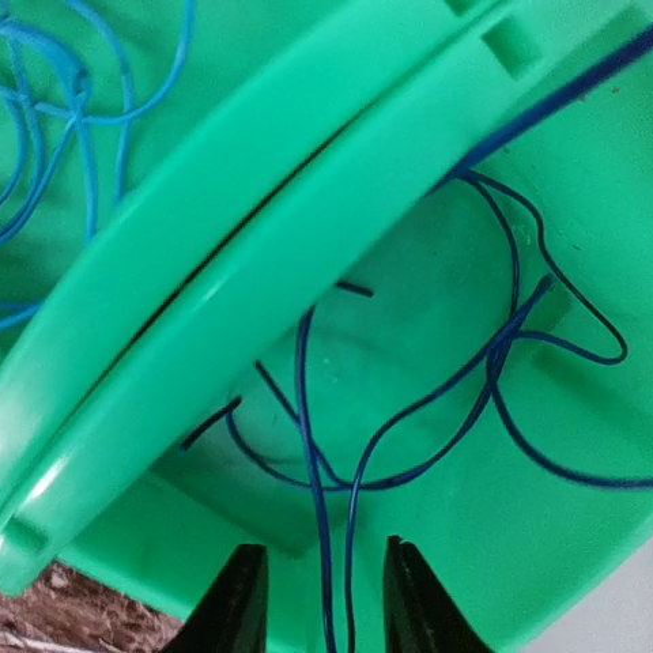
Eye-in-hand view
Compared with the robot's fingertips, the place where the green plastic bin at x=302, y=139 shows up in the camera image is higher.
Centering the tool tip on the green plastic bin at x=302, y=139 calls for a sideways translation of 0.1 in to the left.
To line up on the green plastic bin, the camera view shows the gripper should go up.
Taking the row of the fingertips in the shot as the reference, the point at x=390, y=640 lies below it.
